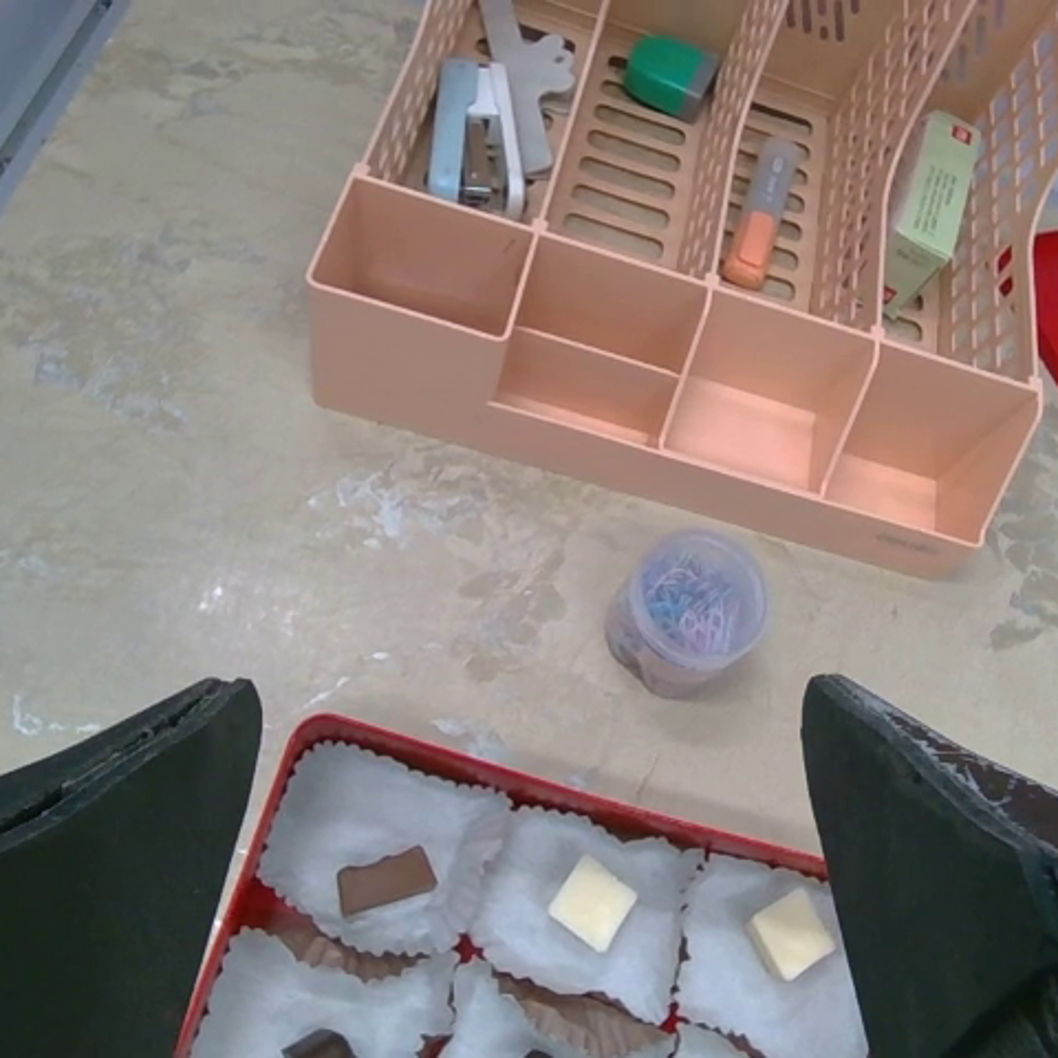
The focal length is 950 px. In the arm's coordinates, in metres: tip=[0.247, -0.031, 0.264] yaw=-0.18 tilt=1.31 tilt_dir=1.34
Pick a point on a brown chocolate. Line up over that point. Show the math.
Brown chocolate: at (384, 882)
Where the gripper would land: (424, 886)
Gap right in the picture: about -0.015 m
Gap up in the picture: about 0.000 m
Picture right, in the arm's axes = (cos(yaw), sin(yaw)) = (cos(-0.18), sin(-0.18)) = (0.984, -0.179)
Picture up, in the arm's axes = (-sin(yaw), cos(yaw)) = (0.179, 0.984)
Move = gap right * picture right + gap up * picture up = -0.015 * (0.984, -0.179) + 0.000 * (0.179, 0.984) = (-0.015, 0.003) m
Target = tip + move = (0.247, -0.031) + (-0.015, 0.003) = (0.232, -0.028) m
Distance to move = sqrt((-0.015)^2 + 0.003^2) = 0.015 m
Lined up to begin with (within 0.02 m)? 0.015 < 0.02, so yes
